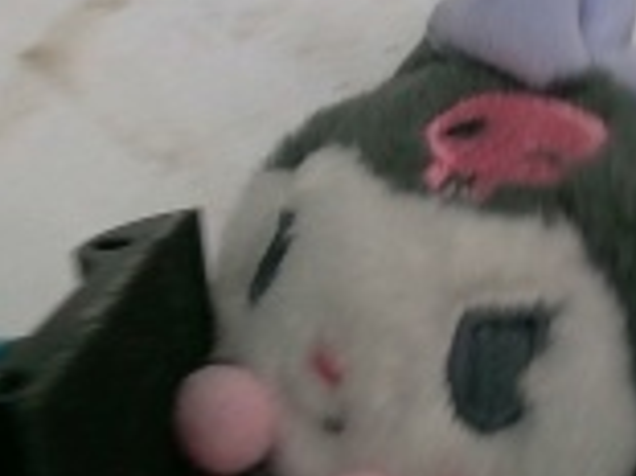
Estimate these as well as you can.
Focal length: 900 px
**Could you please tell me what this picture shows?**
It shows a close-up of a plush toy with a pale face and a dark grey hood bearing a pink skull-like patch, next to a black gripper part.

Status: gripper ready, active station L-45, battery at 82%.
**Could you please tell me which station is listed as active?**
The active station is L-45.

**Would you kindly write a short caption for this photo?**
A plush toy in a dark hood beside a black gripper part.

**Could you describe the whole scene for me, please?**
A soft plush character with a pale face, dark eyes and a dark grey hood with a pink patch fills much of the view. A black gripper part is at the lower left, beside a round pink ball. The background is a pale surface with faint brownish marks, and the image is a little blurry.

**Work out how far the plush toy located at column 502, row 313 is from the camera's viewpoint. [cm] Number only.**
8.5

